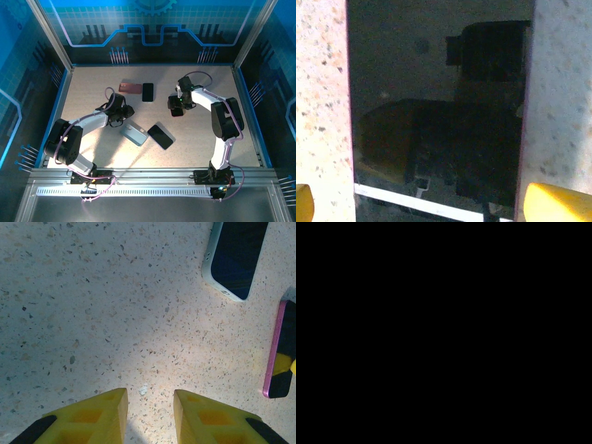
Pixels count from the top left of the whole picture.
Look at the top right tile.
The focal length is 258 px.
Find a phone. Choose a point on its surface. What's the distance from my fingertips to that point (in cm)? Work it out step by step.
Where the fingertips would meet: pixel (418, 197), depth ≈ 9.3 cm
Phone: pixel (439, 73), depth ≈ 10.6 cm
Ahead = object depth − fingertip depth = 10.6 − 9.3 = 1.3 cm
Right of the fingertips ≈ 0.9 cm
Down from the fingertips ≈ -4.6 cm
Distance = √(ahead² + right² + down²) = √(1.3² + 0.9² + (-4.6)²) = 4.9 cm
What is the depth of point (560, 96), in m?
0.099
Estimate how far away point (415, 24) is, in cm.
10.6
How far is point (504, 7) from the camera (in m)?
0.097
